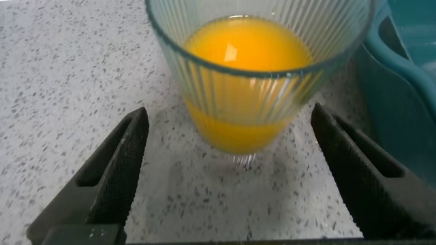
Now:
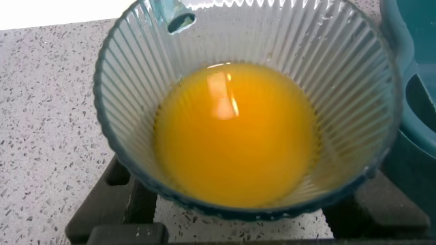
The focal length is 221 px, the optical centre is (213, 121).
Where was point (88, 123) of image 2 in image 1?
[109, 78]
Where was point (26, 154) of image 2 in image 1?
[55, 103]
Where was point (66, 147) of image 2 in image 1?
[90, 98]
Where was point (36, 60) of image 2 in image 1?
[57, 25]
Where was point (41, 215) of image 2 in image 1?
[73, 151]
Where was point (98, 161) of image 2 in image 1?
[119, 109]
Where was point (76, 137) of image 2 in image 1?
[99, 90]
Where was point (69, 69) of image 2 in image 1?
[88, 33]
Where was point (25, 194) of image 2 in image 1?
[58, 135]
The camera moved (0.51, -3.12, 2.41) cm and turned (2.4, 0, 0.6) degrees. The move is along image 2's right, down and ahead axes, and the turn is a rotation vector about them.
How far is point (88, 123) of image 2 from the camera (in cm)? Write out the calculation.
In image 1: (109, 78)
Lens distortion: small
Without the rotation = (109, 78) rotated by (-2.4, 0, -0.6) degrees = (109, 89)
Disparity in y = 89 - 123 = -34 px
Pixels from centre = 89 - 121 = -32 px
Depth = (focal length * move down - pixels from centre * move ahead) / disparity = (221 * (-3.12) - (-32) * 2.41) / (-34) = (-689.52 - (-77.12)) / (-34) = -612.4 / (-34) = 18.0 cm
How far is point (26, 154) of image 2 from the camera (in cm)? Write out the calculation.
In image 1: (55, 103)
Lens distortion: small
Without the rotation = (55, 103) rotated by (-2.4, 0, -0.6) degrees = (55, 114)
Disparity in y = 114 - 154 = -40 px
Pixels from centre = 114 - 121 = -7 px
Depth = (focal length * move down - pixels from centre * move ahead) / disparity = (221 * (-3.12) - (-7) * 2.41) / (-40) = (-689.52 - (-16.87)) / (-40) = -672.65 / (-40) = 16.8 cm
